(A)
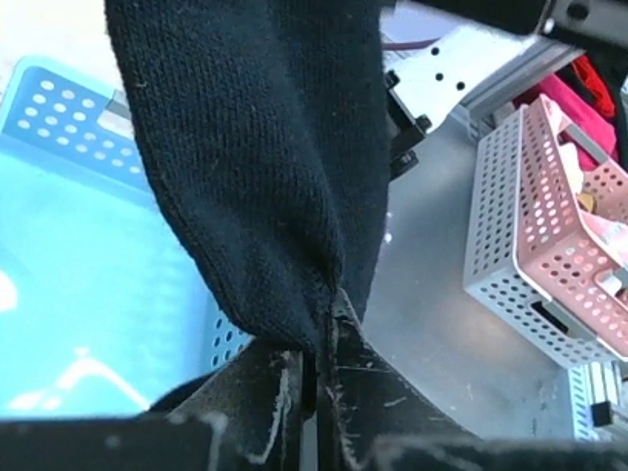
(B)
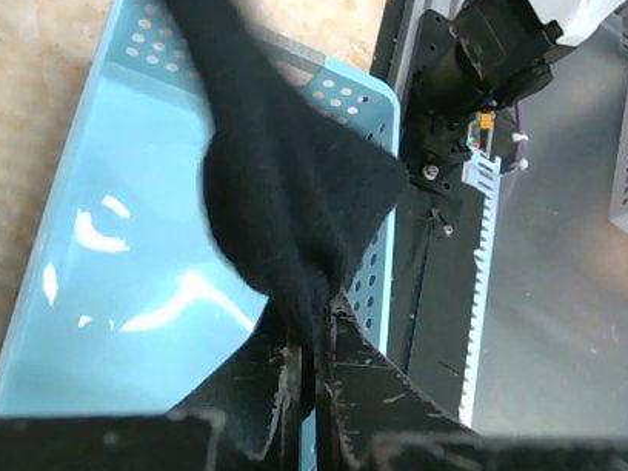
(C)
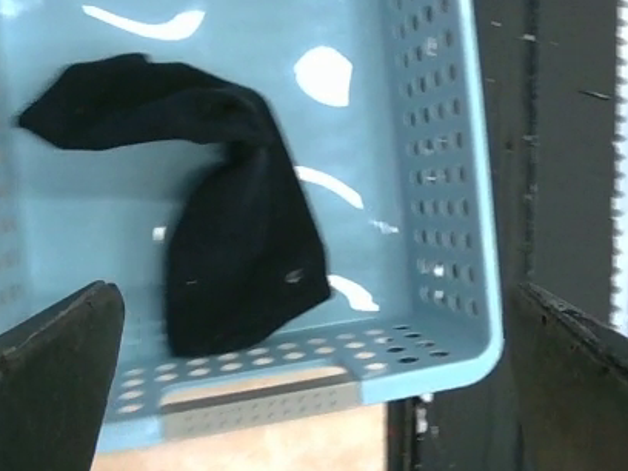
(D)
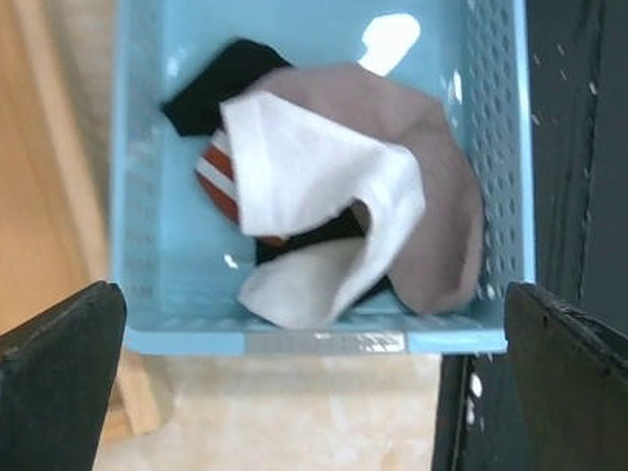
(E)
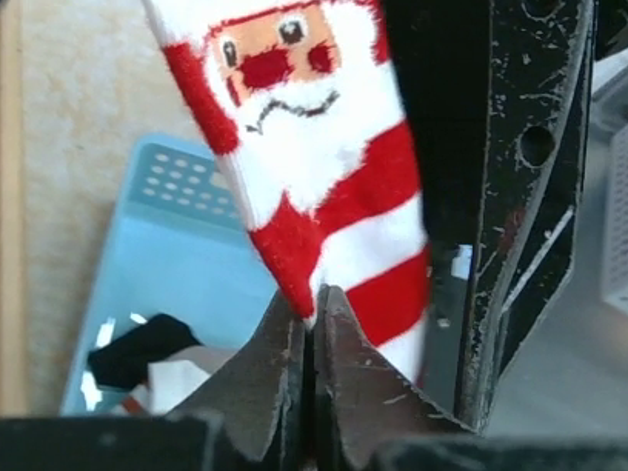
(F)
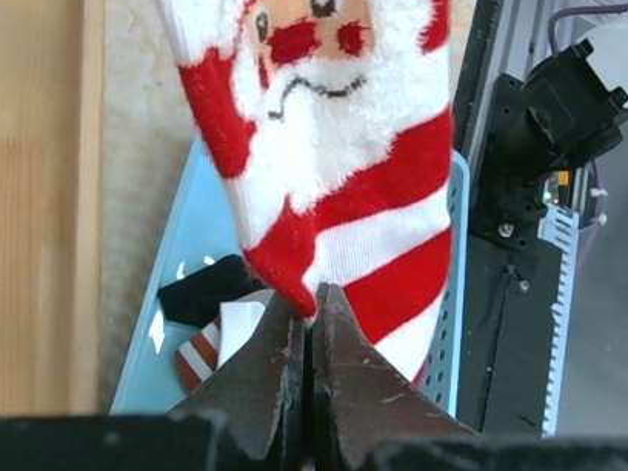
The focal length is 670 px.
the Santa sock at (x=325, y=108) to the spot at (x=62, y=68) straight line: 45.0 cm
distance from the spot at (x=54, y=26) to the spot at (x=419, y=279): 47.7 cm
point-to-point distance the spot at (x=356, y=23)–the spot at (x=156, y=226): 40.2 cm
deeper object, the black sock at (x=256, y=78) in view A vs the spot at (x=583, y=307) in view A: the spot at (x=583, y=307) in view A
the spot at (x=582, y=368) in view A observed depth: 86.2 cm
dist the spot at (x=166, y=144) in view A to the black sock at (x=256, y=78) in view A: 1.8 cm
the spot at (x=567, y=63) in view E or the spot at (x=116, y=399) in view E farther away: the spot at (x=116, y=399) in view E
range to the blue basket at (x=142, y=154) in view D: 36.3 cm
